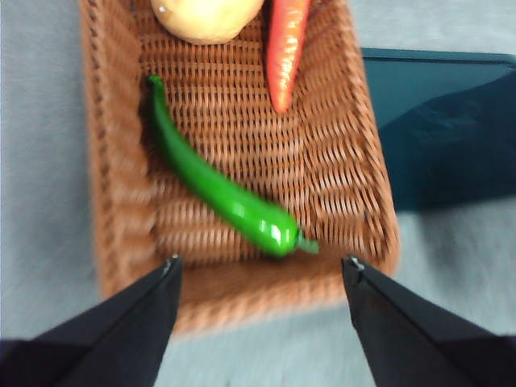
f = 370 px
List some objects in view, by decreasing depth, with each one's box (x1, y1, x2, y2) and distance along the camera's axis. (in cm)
1. brown wicker basket: [79, 0, 398, 331], 30.3 cm
2. red chili pepper: [267, 0, 310, 113], 29.7 cm
3. green chili pepper: [148, 75, 318, 257], 25.3 cm

